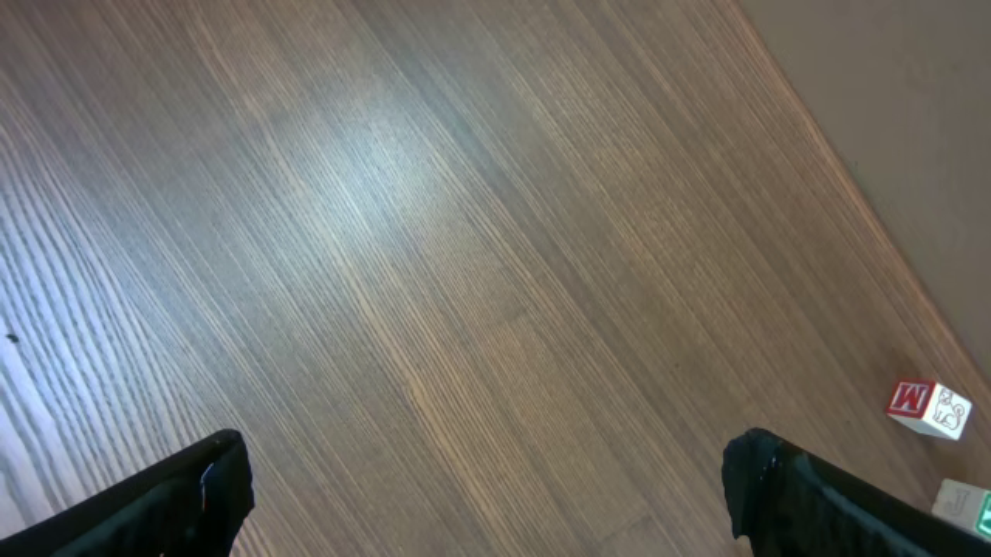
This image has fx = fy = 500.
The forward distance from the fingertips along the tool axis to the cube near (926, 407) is 20 centimeters.
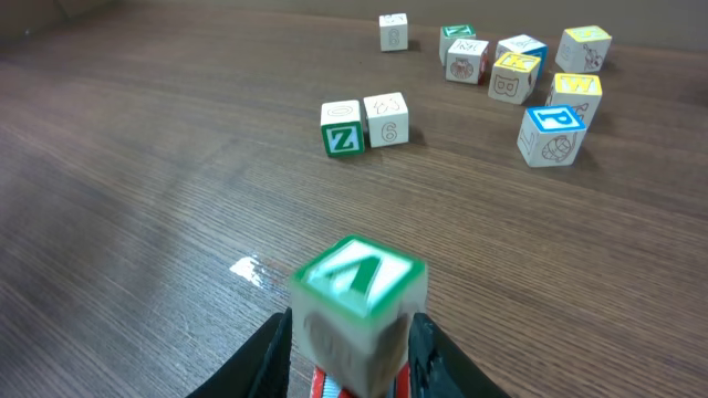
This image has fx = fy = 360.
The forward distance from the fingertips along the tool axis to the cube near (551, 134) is 16 centimeters.
